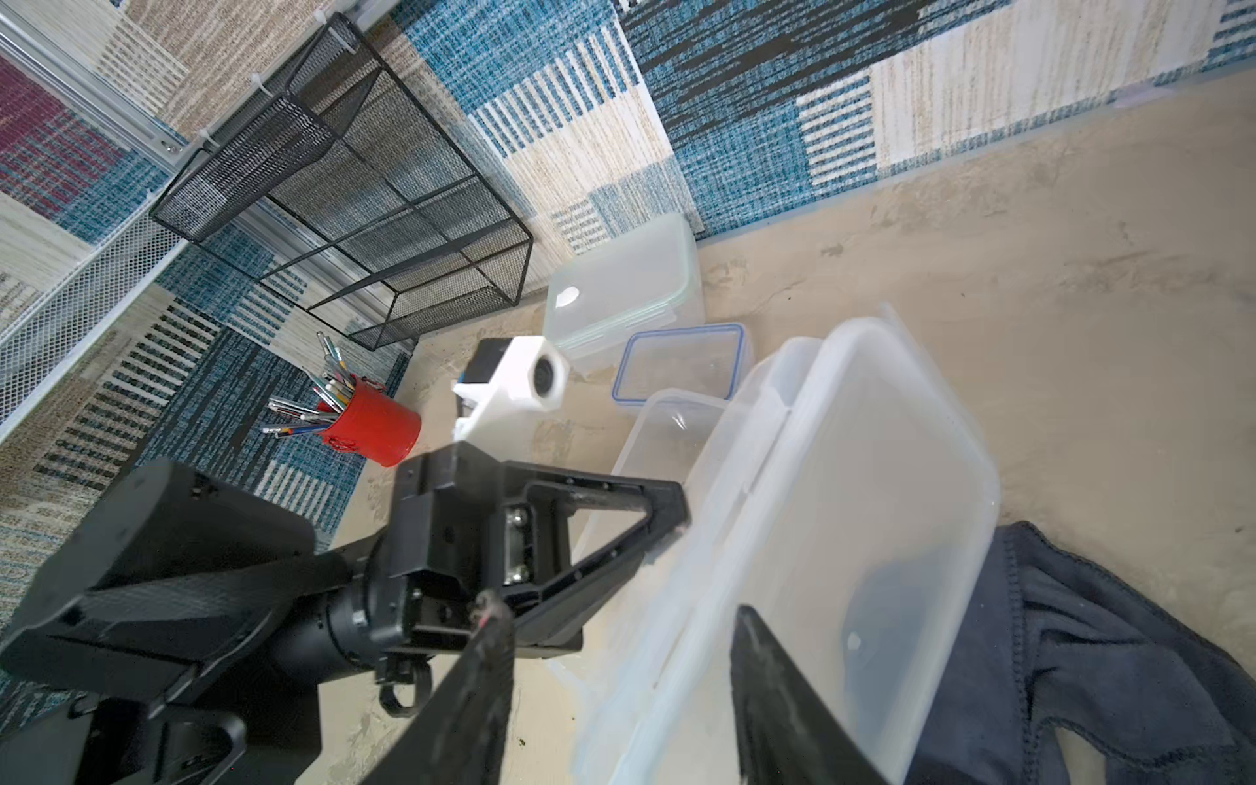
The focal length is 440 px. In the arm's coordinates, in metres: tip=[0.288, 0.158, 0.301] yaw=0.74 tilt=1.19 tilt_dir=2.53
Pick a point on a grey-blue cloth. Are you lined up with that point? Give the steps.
Grey-blue cloth: pixel (1070, 655)
Going straight down, the gripper lands at: (830, 728)
Gap right in the picture ≈ 0.137 m
Gap up in the picture ≈ 0.029 m
Picture right, in the arm's axes = (cos(yaw), sin(yaw)) = (cos(0.74), sin(0.74)) = (0.738, 0.674)
Picture up, in the arm's axes = (-sin(yaw), cos(yaw)) = (-0.674, 0.738)
Move = gap right × picture right + gap up × picture up = 0.137 × (0.738, 0.674) + 0.029 × (-0.674, 0.738) = (0.082, 0.114) m
Goal = tip + move = (0.288, 0.158) + (0.082, 0.114) = (0.370, 0.272) m
Length of the move = √(0.082² + 0.114²) = 0.140 m
Lined up (within 0.02 m)? 0.140 ≥ 0.02, so no
